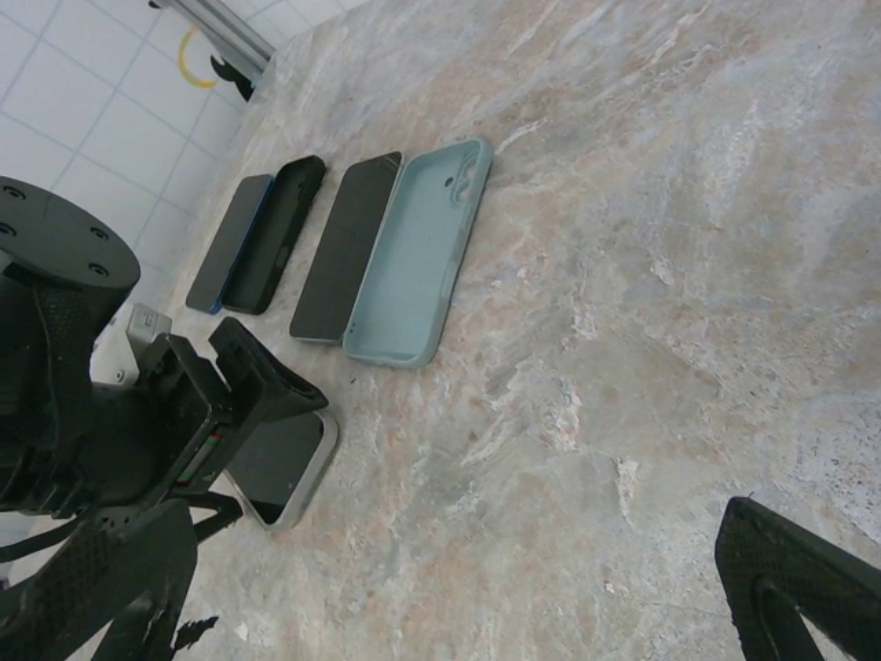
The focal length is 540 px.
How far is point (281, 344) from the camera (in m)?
0.408
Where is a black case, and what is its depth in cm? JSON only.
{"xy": [276, 232], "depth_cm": 47.5}
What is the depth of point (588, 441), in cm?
22.6
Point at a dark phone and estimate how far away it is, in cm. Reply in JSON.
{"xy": [347, 245], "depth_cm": 38.4}
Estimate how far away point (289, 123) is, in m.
0.569
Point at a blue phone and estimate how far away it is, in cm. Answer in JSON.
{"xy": [227, 245], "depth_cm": 51.9}
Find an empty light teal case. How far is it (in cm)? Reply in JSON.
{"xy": [420, 252], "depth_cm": 34.3}
